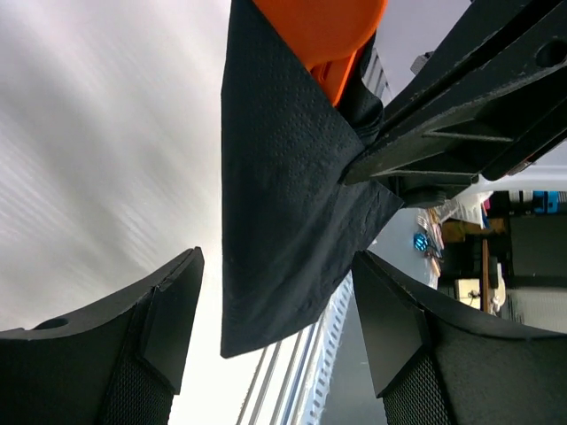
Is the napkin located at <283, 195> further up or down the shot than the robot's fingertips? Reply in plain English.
In the shot, the napkin located at <283, 195> appears further up.
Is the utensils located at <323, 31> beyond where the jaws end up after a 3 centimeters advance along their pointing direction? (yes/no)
no
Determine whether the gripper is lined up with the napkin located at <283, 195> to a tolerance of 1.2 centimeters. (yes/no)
no
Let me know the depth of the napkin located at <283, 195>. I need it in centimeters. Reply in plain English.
By my estimate, the napkin located at <283, 195> is 13.4 centimeters from the camera.
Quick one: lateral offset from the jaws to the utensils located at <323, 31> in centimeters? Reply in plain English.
Centering the tool tip on the utensils located at <323, 31> calls for a sideways translation of 1.4 centimeters to the right.
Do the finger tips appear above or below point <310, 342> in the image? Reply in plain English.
The finger tips appear above point <310, 342> in the image.
